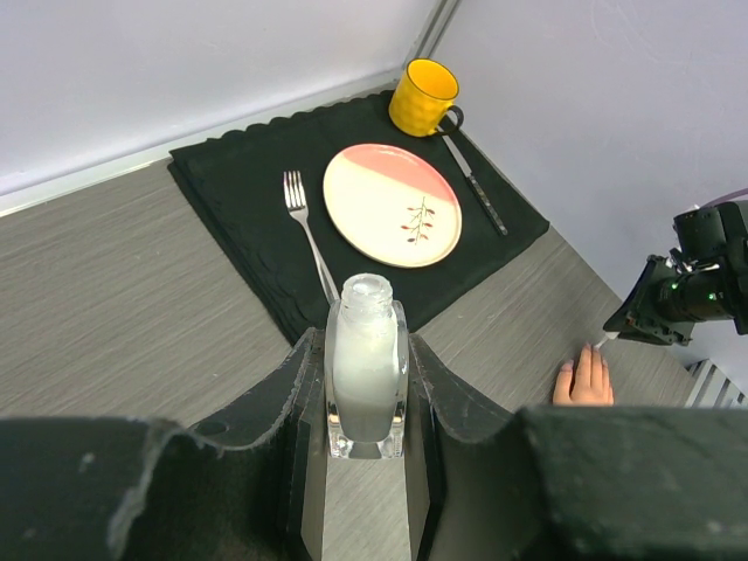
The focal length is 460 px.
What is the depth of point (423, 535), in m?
0.08
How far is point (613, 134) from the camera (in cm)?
68.5
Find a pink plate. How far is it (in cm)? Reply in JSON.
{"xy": [390, 203], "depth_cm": 64.7}
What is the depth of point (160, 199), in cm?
54.0
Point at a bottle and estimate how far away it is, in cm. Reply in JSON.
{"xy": [367, 330], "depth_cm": 11.6}
